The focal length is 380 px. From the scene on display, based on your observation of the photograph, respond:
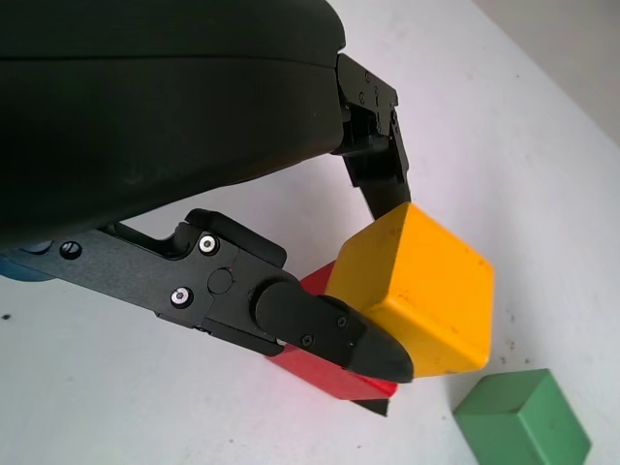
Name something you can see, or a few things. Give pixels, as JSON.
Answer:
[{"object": "red block", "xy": [325, 376]}]

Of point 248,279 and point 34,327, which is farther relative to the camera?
point 34,327

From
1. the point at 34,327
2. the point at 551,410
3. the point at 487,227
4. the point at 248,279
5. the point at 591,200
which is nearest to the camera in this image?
the point at 248,279

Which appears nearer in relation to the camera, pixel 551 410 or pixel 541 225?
pixel 551 410

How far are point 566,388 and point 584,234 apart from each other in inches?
7.51

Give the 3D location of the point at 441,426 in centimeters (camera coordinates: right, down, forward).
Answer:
(7.8, 11.6, 22.2)

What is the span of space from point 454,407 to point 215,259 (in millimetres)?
215

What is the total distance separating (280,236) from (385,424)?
11.8 cm

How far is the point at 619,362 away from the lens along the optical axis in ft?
1.15

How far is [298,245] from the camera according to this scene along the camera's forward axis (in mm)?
222

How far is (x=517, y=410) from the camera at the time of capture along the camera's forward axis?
19.7cm

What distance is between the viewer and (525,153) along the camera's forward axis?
41.3 cm

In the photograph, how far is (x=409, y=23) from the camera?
0.40 metres

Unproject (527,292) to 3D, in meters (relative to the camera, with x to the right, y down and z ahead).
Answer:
(0.184, 0.053, 0.317)

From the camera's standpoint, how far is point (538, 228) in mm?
365

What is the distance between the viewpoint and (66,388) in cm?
14.3

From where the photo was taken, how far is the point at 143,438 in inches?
5.91

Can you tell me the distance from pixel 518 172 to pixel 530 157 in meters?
0.04
